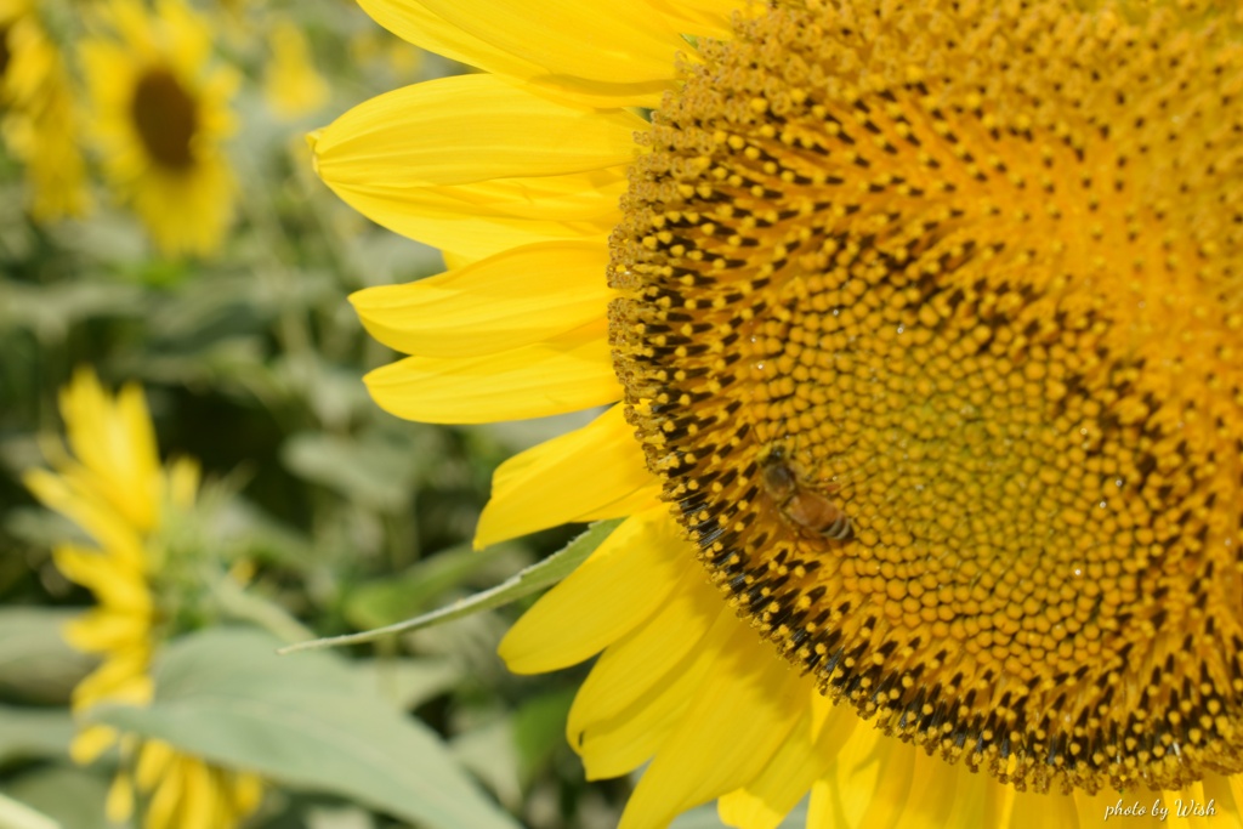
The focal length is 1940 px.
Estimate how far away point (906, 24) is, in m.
0.205
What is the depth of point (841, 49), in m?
0.210
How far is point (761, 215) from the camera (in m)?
0.218
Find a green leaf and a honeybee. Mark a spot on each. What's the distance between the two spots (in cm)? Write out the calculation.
Green leaf: at (489, 596), depth: about 21.2 cm
Honeybee: at (801, 498), depth: about 21.6 cm
Difference across the image: about 3.6 cm
Depth difference = 21.6 - 21.2 = 0.4 cm
Straight-line distance = sqrt(difference across the image^2 + depth difference^2) = sqrt(3.6^2 + 0.4^2) = 3.6 cm
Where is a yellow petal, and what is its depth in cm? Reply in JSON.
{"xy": [471, 135], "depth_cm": 22.5}
